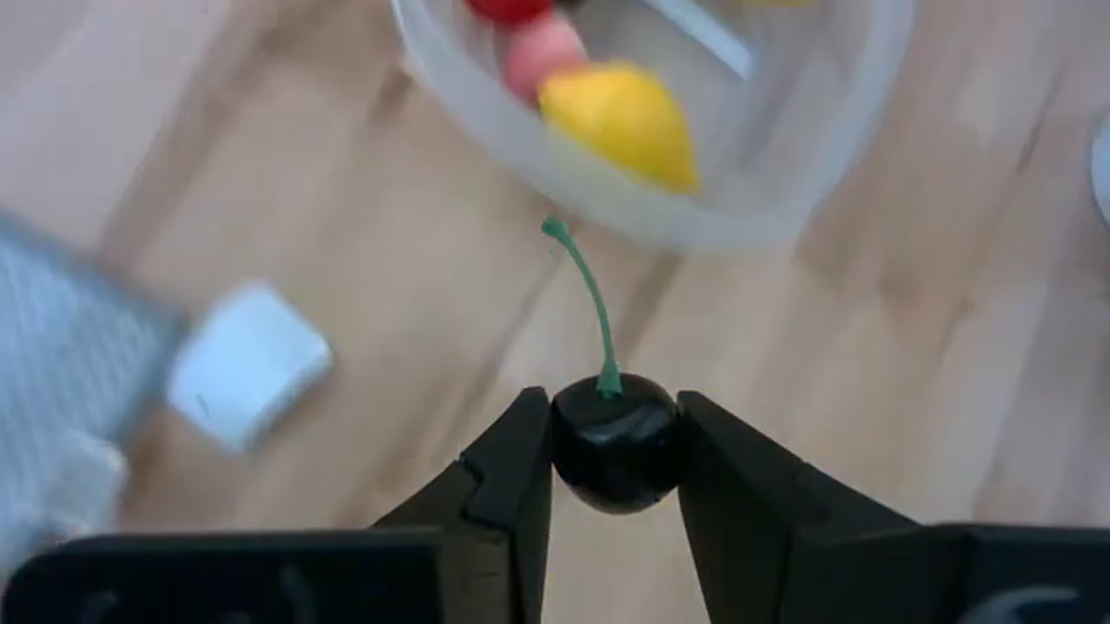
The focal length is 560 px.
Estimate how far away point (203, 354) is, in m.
0.225
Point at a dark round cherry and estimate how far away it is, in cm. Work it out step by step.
Location: (618, 432)
Edge pixels: (617, 397), (617, 512)
Size in pixels = 512 - 397 = 115 px
Actual size ≈ 2.1 cm
Distance = focal length · actual size / size in pixels = 560 · 2.1 / 115 = 10.2 cm
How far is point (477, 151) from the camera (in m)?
0.281
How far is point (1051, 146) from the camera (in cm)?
40.9
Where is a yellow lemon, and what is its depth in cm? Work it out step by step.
Location: (607, 103)
Edge pixels: (607, 159), (655, 78)
Size in pixels = √((655 - 607)² + (159 - 78)²) = 94 px
Actual size ≈ 3.8 cm
Distance = focal length · actual size / size in pixels = 560 · 3.8 / 94 = 22.6 cm
